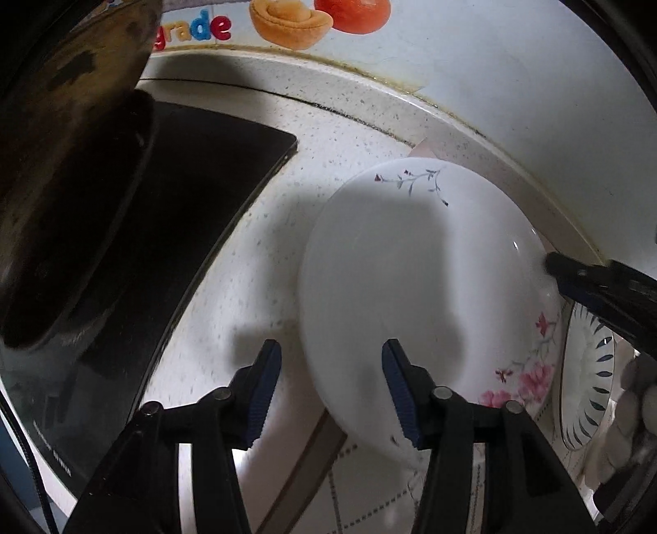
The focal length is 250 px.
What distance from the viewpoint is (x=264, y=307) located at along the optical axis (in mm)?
177

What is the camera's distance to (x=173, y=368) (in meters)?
0.15

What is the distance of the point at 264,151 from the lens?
8.40 inches

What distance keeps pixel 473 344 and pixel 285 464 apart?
0.18 m

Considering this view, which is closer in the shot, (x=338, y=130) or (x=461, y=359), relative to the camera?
(x=461, y=359)

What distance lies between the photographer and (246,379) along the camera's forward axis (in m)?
0.09

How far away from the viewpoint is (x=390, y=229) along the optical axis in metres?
0.19

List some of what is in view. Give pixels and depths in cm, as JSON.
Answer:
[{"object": "patterned mat", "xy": [357, 484], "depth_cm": 14.6}, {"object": "black cooktop", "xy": [143, 229], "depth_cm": 16.7}]

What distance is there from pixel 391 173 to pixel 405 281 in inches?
3.52

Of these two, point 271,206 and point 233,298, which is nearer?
point 233,298

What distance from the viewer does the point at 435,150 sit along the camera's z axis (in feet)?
0.76

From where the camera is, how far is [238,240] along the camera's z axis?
0.19 meters

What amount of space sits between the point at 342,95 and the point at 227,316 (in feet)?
0.81

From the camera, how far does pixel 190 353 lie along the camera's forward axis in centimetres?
15.8

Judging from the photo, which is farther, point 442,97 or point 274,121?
point 274,121

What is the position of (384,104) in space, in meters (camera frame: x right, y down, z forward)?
(0.057, -0.181, 0.212)

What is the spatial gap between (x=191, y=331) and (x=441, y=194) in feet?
0.78

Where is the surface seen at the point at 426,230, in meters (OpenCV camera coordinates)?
(0.084, -0.041, 0.203)
